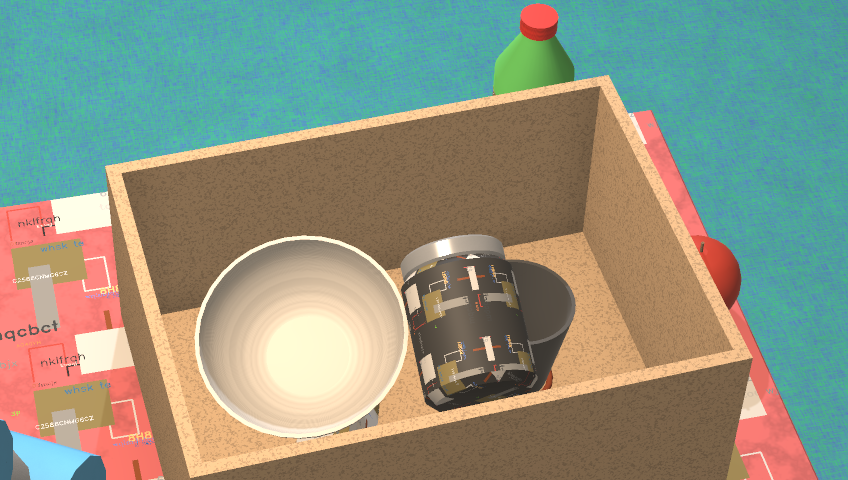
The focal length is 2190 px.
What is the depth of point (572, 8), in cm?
313.5
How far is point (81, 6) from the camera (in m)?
3.106
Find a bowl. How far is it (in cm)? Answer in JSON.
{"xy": [301, 337], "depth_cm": 162.5}
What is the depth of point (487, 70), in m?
3.040
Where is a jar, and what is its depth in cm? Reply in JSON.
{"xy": [466, 322], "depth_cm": 152.7}
